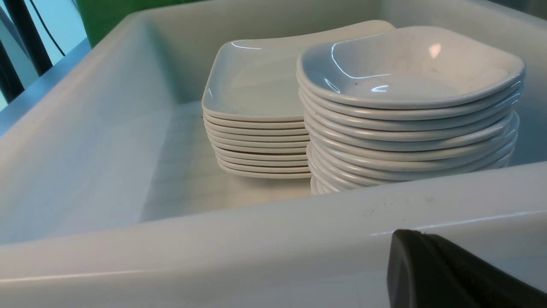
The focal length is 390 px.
1. Which sits further from the lens, the point at (344, 135) or the point at (394, 32)?
The point at (394, 32)
2. How far is the point at (394, 32) to the point at (344, 135)? No need to be exact.
121 millimeters
3. Need the closer of the point at (183, 13) and the point at (88, 259) to the camera.
The point at (88, 259)
4. What distance separates the point at (512, 241) from the camera? No need to be exact.
140 millimeters
5. the depth at the point at (84, 264)? No need to be exact.
141 millimeters
6. Report the depth value at the point at (126, 135). No need to be exact.
393 millimeters
7. Any idea how far the point at (183, 13) is from the point at (126, 135)? No need to be exact.
245 millimeters
